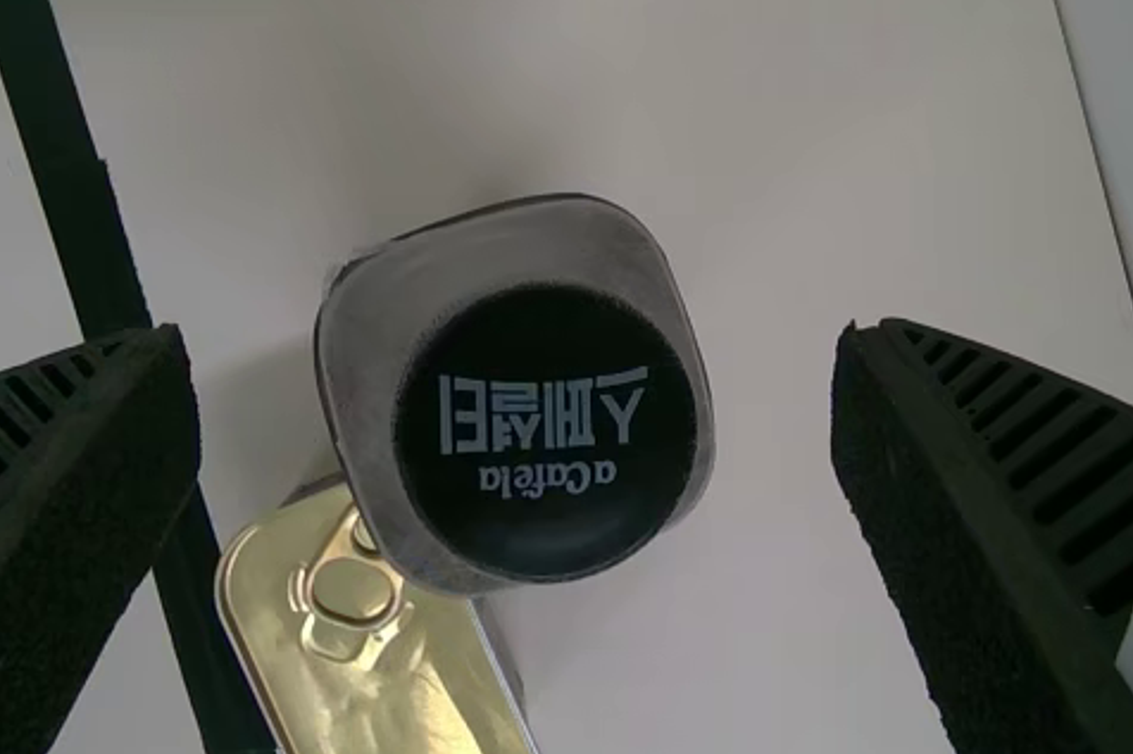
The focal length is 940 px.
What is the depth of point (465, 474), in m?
0.12
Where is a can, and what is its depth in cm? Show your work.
Position in the image: (377, 676)
Edges: (275, 731), (487, 634)
Size in pixels = √((487 - 275)² + (731 - 634)²) = 233 px
Real size ≈ 5.7 cm
Depth = focal length × real size / size in pixels = 940 × 5.7 / 233 = 23.0 cm
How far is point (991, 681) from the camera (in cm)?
7.4
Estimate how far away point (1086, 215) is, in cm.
31.0
